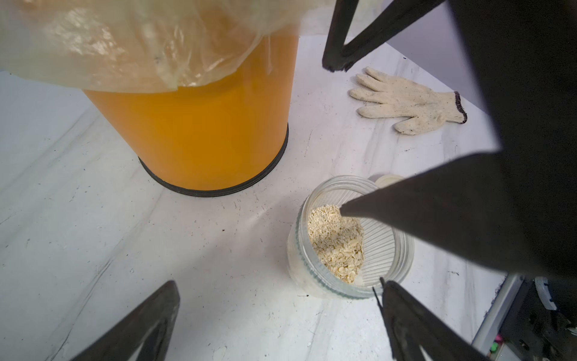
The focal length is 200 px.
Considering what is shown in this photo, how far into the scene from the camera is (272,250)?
25.3 cm

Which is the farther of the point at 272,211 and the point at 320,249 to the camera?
the point at 272,211

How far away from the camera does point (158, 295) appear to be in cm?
8.4

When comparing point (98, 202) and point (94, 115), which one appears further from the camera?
point (94, 115)

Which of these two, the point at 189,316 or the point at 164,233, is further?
the point at 164,233

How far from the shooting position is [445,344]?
2.44 inches

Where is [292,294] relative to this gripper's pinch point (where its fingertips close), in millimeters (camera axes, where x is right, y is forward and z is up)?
(10, 139, -75)

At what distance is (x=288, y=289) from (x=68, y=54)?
0.806 feet

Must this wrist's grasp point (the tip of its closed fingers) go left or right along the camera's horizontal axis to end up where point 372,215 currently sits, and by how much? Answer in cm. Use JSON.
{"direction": "right", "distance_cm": 3.3}

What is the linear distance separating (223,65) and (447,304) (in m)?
0.333

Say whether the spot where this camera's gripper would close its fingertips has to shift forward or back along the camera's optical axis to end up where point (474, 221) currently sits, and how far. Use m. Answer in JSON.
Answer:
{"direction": "back", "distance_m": 0.055}

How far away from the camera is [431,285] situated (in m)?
0.253

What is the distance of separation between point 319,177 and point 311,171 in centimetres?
1.5

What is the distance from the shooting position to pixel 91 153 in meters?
0.287

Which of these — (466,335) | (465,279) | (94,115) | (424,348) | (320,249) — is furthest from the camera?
(94,115)

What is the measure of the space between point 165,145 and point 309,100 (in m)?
0.269

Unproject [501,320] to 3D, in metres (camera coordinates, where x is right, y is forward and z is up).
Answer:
(0.262, 0.244, -0.161)

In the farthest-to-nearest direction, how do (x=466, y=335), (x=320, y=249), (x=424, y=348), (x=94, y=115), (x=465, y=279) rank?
(x=94, y=115) → (x=465, y=279) → (x=466, y=335) → (x=320, y=249) → (x=424, y=348)

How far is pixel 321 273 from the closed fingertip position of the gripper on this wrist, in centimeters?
4.1

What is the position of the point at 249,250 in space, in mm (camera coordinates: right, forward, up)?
(-43, 250, -84)

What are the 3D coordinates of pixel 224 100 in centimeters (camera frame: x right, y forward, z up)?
(-4.6, 15.6, 5.6)

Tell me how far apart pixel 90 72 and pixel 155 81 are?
2.5cm

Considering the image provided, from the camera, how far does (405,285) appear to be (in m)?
0.251

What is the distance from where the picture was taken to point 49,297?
21.1 centimetres

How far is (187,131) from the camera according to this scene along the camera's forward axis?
6.73 inches

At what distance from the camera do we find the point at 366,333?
22.4 centimetres

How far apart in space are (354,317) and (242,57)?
0.261 metres
